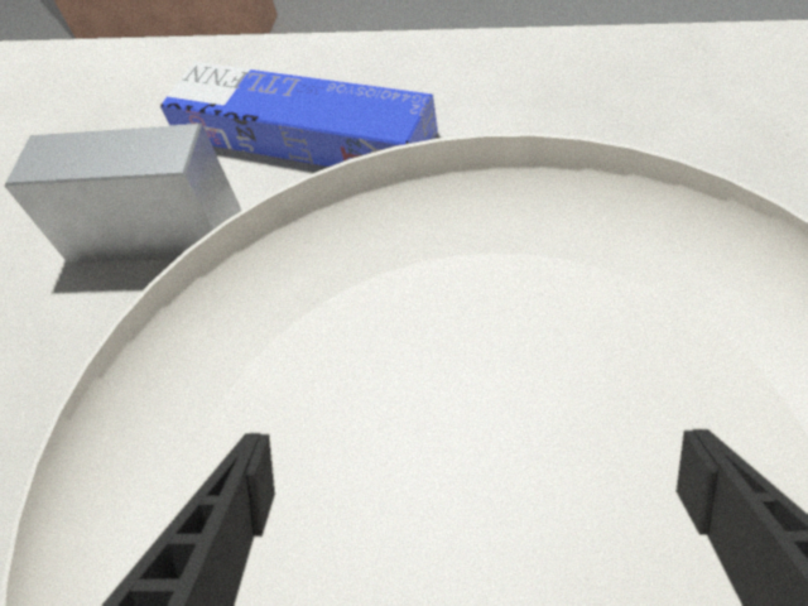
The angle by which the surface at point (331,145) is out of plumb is 0°.
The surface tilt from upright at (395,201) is 54°.
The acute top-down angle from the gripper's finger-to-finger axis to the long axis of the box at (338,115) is 21°.
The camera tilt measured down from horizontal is 54°.
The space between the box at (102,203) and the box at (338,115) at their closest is 2.8 cm.
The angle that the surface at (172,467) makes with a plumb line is 70°.
